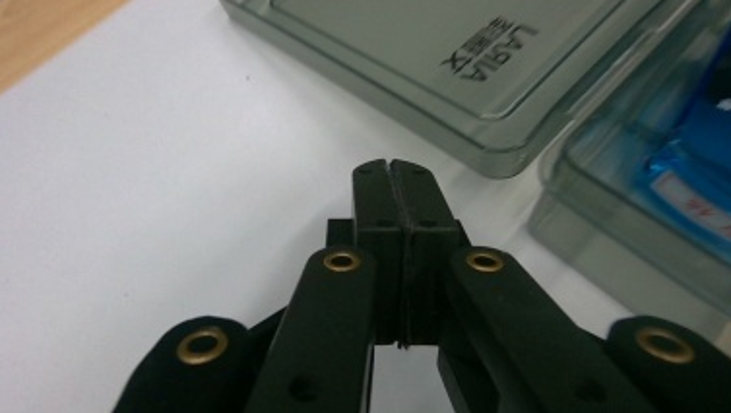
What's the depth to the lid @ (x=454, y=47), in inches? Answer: About 6 in.
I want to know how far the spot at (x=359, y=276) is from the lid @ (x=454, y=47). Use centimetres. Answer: About 10 cm.
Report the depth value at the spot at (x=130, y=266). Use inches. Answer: About 5 in.
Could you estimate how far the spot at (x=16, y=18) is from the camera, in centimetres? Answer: About 22 cm.
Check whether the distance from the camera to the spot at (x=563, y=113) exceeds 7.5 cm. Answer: Yes.
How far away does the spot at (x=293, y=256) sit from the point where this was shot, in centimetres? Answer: About 12 cm.
